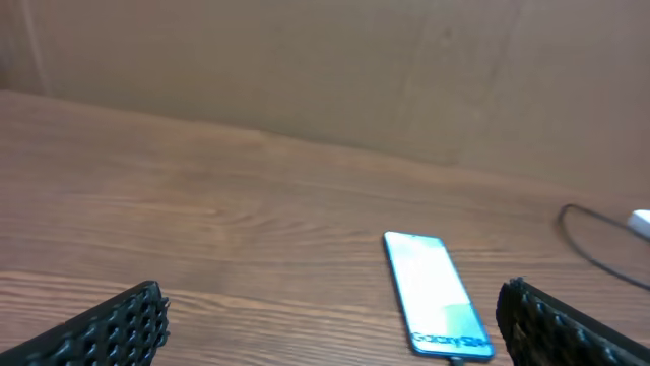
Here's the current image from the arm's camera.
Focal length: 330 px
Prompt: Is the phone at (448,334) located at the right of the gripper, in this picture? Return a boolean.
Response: true

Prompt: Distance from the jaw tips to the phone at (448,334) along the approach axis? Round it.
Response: For the fingertips to be even with the phone at (448,334), the arm must advance 13 cm.

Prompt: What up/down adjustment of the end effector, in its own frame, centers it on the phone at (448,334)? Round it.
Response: In end-effector coordinates, the vertical delta from the gripper's pointing axis to the phone at (448,334) is 17 cm down.

